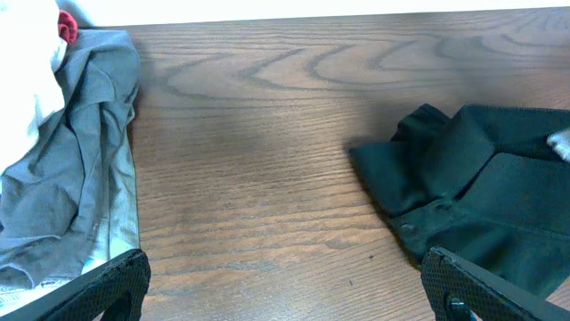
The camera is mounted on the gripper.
Tell me the distance between the camera and pixel column 492, row 212.
A. 30.9 centimetres B. 56.8 centimetres
A. 30.9 centimetres
Please tell me the depth of pixel column 56, row 127 as seen from the camera.
A. 49.5 centimetres B. 24.4 centimetres C. 12.0 centimetres D. 5.9 centimetres
B. 24.4 centimetres
what depth is pixel column 360, row 177 at
A. 73.5 centimetres B. 37.0 centimetres
B. 37.0 centimetres
Determine the distance from pixel column 360, row 177 to pixel column 56, row 127.
A. 32.0 centimetres B. 64.1 centimetres
A. 32.0 centimetres
Am I right that pixel column 207, row 27 is closer to the camera than pixel column 349, row 262, or not?
A. No B. Yes
A. No
how much further back is pixel column 345, row 102 compared to pixel column 303, row 267
A. 9.6 centimetres B. 15.0 centimetres
A. 9.6 centimetres
Could you work out the distance between pixel column 349, row 262 and pixel column 345, row 102?
A. 21.5 centimetres B. 12.8 centimetres C. 36.0 centimetres D. 7.6 centimetres
A. 21.5 centimetres
